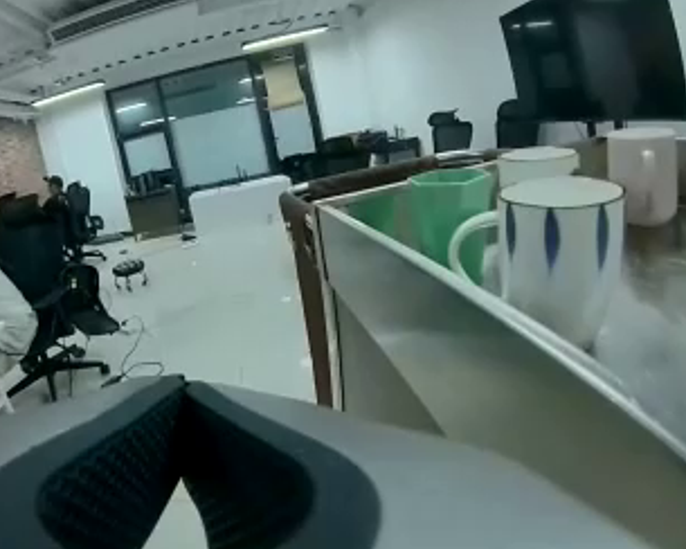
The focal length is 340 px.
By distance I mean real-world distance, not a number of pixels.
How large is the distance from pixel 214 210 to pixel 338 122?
220.2 centimetres

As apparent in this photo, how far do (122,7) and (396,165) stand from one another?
120.15 inches

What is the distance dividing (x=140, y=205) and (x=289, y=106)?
8.578ft

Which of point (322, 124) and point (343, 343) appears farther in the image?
point (322, 124)

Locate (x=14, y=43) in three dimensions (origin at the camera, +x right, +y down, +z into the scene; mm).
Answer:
(-3102, -2343, 1804)

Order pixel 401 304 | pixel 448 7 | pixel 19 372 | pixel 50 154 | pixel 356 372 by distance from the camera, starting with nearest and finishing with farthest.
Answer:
pixel 401 304 → pixel 356 372 → pixel 19 372 → pixel 448 7 → pixel 50 154

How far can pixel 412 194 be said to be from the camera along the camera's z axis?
0.30 metres

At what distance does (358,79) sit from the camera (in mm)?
4667

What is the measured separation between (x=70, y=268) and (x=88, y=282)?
129 mm

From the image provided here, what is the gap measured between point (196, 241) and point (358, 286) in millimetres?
4344

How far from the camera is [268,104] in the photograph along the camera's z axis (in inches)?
171.24

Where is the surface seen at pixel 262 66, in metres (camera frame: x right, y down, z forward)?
(-0.918, -2.857, 4.127)

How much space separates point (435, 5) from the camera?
3.02 metres

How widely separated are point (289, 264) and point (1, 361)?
2.43 m

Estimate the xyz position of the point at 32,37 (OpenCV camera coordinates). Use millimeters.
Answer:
(-2880, -2389, 1870)

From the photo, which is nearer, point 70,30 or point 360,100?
point 70,30

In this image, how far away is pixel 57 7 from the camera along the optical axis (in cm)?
170.1

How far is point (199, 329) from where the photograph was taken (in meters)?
2.15

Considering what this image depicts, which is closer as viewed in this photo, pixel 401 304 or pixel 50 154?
pixel 401 304

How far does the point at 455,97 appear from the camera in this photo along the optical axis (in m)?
3.40

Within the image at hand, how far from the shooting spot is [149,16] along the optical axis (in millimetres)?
2191

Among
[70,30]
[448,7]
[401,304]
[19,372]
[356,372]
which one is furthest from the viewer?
[448,7]

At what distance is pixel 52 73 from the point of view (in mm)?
2819
